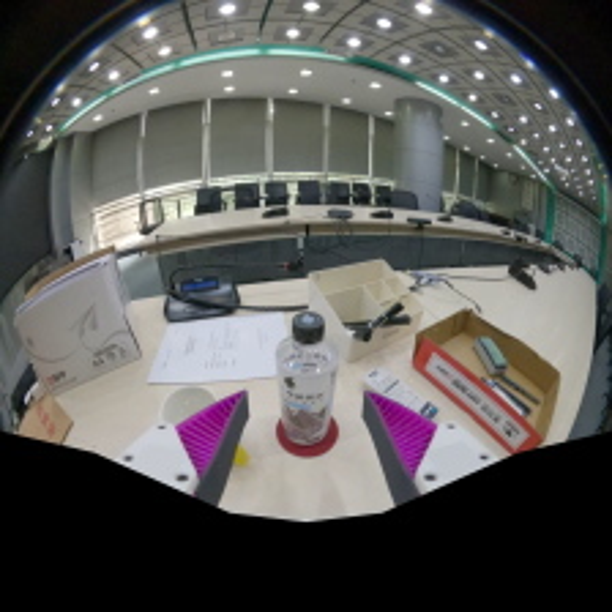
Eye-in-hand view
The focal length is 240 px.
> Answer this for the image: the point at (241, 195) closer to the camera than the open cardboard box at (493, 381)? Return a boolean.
False
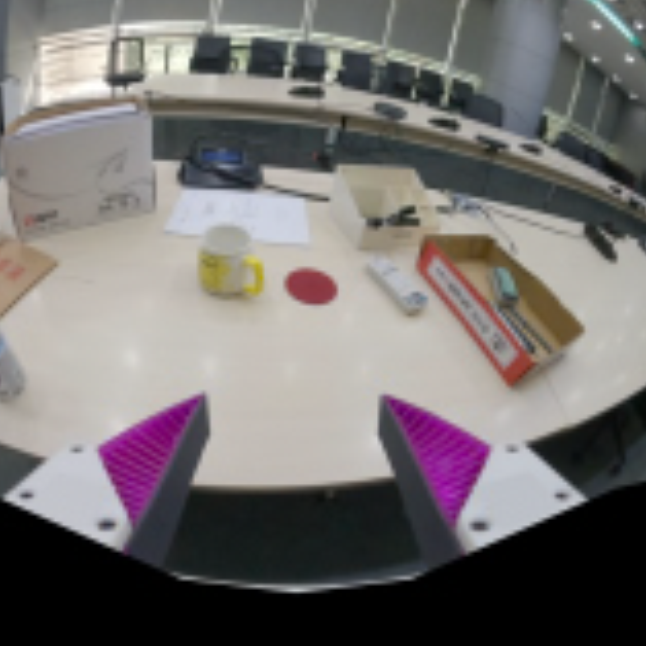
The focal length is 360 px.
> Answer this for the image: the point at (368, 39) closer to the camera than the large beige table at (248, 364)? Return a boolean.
False
